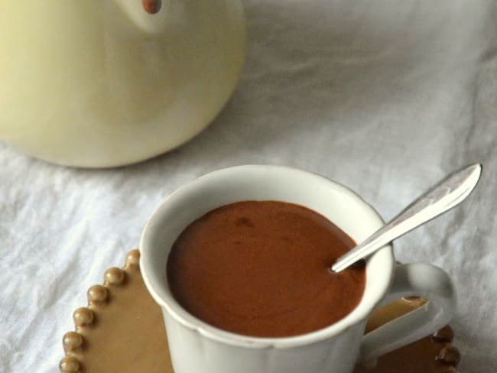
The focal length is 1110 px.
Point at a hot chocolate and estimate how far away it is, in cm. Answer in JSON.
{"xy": [264, 270], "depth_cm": 37.2}
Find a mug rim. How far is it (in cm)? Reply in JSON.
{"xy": [242, 338], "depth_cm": 34.8}
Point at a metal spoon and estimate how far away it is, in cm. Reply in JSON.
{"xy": [417, 214], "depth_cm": 37.2}
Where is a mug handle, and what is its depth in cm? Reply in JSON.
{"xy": [417, 318], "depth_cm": 39.1}
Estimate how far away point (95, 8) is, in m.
0.441
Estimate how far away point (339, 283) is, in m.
0.371
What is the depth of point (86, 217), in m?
0.503
